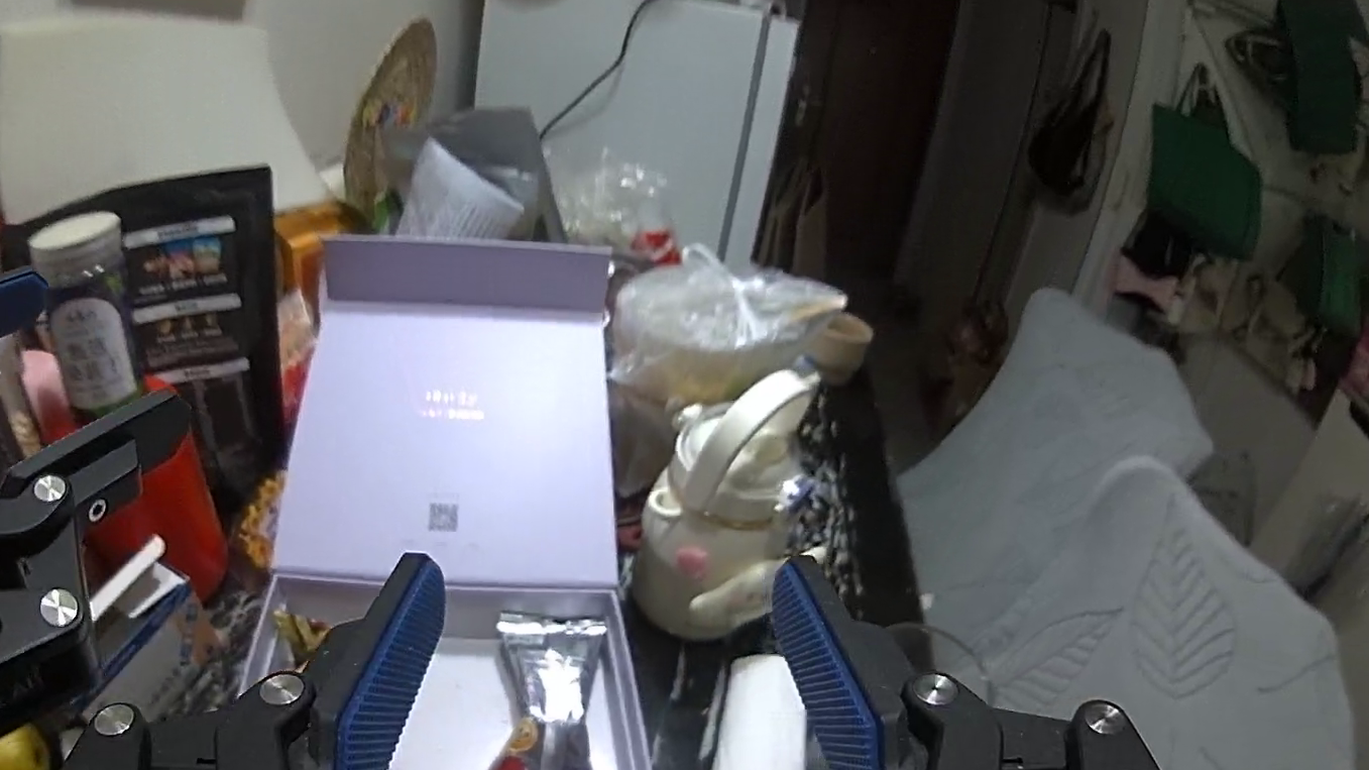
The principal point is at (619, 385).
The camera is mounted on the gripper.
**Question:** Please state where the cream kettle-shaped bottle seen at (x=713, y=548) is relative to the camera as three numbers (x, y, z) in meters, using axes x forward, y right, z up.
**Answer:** (0.363, 0.063, -0.091)

